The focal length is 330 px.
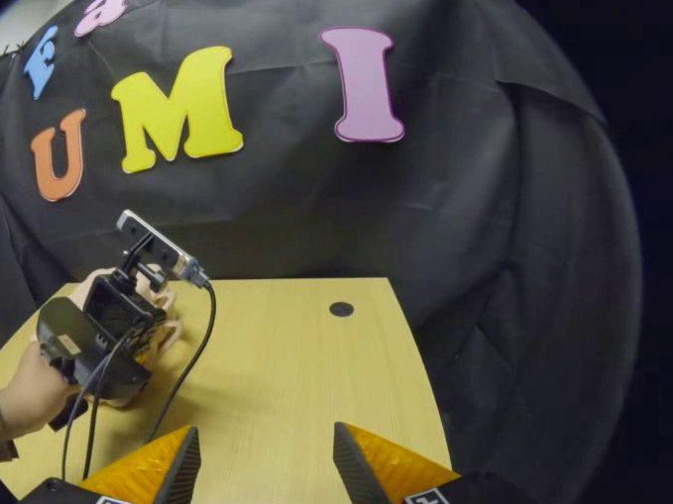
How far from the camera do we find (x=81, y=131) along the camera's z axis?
68.7cm

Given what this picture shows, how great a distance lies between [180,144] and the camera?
72.8 cm

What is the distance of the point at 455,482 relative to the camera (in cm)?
7.5

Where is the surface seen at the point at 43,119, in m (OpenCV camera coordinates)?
(-0.860, -0.573, 0.644)

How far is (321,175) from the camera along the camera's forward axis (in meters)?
0.778

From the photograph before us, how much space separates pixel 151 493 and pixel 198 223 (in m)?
0.830

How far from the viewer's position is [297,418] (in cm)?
45.6

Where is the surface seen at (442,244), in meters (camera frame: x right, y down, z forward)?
(0.291, -0.035, 0.865)

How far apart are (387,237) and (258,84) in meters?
0.536

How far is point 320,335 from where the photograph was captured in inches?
26.42

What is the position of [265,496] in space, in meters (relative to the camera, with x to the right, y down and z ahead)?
(-0.075, 0.364, 0.309)

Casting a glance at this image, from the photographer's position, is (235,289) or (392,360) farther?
(235,289)

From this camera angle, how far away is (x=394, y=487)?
0.083 m

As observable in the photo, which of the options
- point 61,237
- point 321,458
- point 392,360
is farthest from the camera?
point 61,237

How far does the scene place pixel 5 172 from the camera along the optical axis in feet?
2.268

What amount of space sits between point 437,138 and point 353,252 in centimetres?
41.5

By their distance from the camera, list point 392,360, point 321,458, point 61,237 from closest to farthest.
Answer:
1. point 321,458
2. point 392,360
3. point 61,237

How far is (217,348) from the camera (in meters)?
0.614

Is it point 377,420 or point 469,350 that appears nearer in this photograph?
point 377,420

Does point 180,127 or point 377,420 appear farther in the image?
point 180,127

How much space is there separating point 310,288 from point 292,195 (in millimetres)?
278

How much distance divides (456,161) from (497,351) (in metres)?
0.649

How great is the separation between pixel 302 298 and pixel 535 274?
2.201ft
